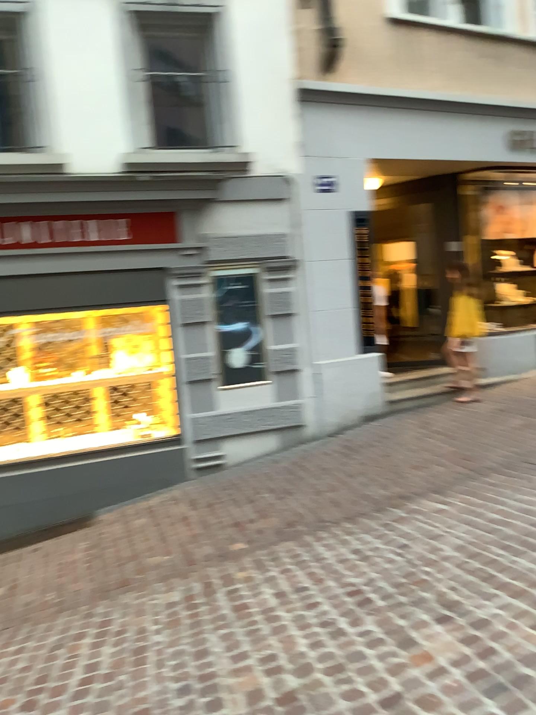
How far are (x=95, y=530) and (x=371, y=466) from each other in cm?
219

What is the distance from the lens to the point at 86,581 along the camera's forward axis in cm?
386

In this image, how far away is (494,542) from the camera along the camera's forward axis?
3197 mm

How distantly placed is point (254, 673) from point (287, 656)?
0.16 meters

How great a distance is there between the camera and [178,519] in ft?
14.3

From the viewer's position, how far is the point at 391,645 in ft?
8.20

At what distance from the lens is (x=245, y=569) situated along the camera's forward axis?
3510mm

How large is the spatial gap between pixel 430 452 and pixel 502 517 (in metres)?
1.46

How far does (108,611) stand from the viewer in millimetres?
3396

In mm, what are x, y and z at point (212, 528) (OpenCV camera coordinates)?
(-384, 1254, 4188)

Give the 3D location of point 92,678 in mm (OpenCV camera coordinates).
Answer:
(-801, 1509, 2729)

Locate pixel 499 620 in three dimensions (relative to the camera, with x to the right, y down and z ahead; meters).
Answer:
(0.99, 1.15, 2.54)

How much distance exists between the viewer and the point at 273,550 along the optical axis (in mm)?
3721

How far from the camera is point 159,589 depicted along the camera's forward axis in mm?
3525

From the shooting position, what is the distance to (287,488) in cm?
462
